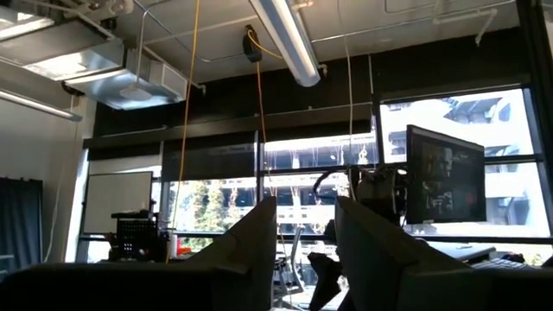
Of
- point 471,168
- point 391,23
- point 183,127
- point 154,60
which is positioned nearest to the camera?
point 471,168

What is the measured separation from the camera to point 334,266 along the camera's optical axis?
0.441m

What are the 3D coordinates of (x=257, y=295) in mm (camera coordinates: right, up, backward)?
(-5, -32, -65)

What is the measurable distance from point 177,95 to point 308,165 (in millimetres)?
1722

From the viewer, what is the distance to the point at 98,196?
137.94 inches

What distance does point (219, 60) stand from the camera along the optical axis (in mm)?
3129

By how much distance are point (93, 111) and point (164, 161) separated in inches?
50.13

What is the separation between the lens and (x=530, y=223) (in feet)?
8.392

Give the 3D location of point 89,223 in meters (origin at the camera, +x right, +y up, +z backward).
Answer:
(-2.374, -0.813, -3.468)

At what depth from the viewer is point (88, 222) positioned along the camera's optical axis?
3.475 metres

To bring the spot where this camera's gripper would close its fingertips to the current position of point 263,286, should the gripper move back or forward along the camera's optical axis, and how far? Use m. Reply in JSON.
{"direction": "back", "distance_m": 0.036}

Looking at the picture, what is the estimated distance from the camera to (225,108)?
3.423 metres

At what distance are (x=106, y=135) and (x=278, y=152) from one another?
95.36 inches

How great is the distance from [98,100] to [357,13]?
10.096 ft

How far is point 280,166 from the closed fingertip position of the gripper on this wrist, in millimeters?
3106

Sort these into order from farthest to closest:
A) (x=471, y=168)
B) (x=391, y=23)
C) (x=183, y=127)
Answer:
(x=183, y=127), (x=391, y=23), (x=471, y=168)

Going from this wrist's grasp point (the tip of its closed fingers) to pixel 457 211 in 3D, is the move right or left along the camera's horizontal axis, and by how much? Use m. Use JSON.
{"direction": "right", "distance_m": 0.718}

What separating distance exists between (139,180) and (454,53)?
3.763 m

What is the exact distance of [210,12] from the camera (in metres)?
2.494

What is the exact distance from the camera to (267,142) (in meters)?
3.280

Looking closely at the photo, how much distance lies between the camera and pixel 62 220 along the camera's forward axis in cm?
347.5

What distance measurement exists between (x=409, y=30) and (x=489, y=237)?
2.091 metres

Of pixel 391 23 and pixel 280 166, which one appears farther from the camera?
pixel 280 166

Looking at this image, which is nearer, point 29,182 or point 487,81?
point 487,81

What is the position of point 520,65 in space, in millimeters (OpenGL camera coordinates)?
(2290, 884, -2624)

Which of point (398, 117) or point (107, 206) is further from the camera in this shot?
point (107, 206)

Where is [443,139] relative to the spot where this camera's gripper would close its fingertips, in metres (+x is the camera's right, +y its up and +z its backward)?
(0.628, 0.092, -0.968)
